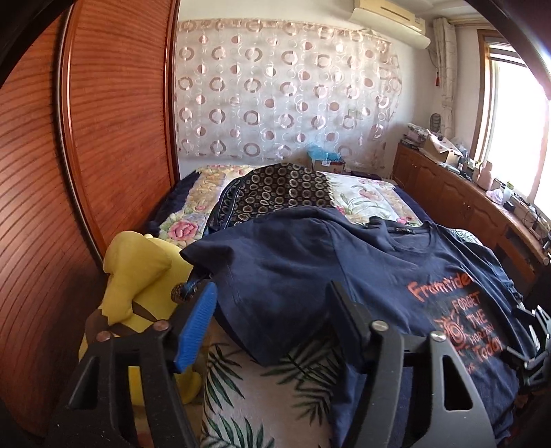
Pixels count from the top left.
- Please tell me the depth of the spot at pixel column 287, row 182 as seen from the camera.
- Close to 0.332m.
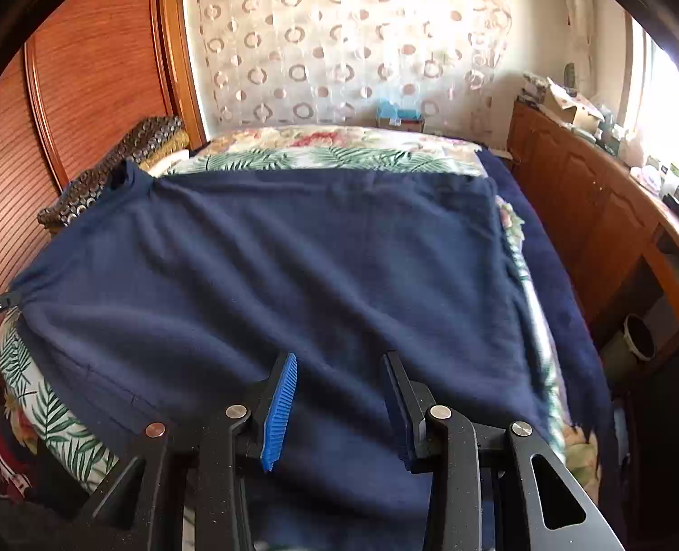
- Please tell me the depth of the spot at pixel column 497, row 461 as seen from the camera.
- Close to 0.060m.
